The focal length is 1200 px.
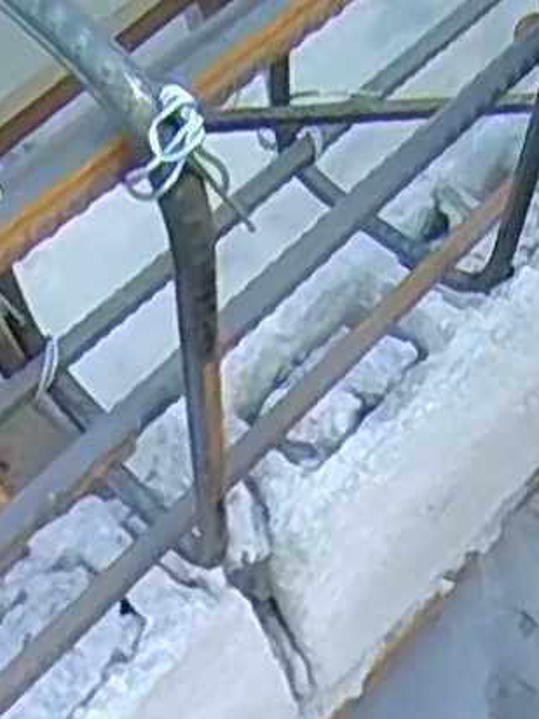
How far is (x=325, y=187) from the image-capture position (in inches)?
23.02

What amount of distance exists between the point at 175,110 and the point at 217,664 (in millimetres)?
351

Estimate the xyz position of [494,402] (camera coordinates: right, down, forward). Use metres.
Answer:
(0.116, 0.022, 0.617)

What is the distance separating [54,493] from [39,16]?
148 mm

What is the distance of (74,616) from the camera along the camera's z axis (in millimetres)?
470

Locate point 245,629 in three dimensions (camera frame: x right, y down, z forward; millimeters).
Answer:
(-10, 119, 550)

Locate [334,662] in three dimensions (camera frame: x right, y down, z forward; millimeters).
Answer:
(37, 166, 678)

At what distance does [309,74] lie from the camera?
1.693 meters

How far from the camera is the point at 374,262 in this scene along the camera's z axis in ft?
1.943

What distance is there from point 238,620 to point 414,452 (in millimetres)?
114

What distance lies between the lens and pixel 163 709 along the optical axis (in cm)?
52.5

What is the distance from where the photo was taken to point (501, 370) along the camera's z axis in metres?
0.599

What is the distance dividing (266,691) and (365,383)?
0.170 metres

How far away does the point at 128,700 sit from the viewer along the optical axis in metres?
0.502

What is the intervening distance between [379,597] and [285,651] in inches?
2.79

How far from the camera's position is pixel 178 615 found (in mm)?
518

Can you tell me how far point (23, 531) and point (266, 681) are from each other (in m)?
0.301

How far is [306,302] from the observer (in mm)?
592
